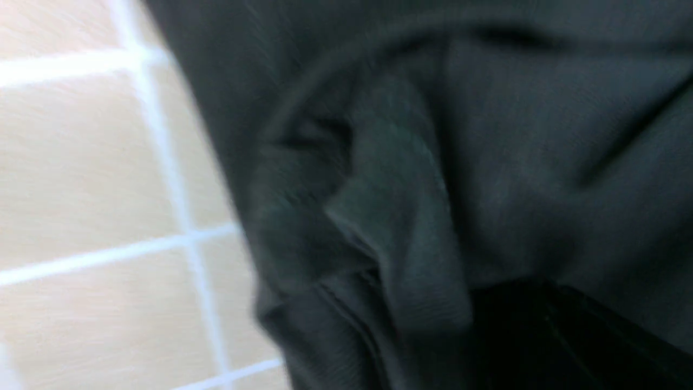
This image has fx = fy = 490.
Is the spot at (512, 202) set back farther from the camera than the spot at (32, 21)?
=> yes
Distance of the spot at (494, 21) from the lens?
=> The camera is 4.4in from the spot at (494, 21).
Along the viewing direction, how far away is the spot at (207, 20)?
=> It's 3.9in away.
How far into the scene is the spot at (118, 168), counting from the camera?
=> About 4.3in.
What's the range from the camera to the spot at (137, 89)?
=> I'd estimate 4.2in.
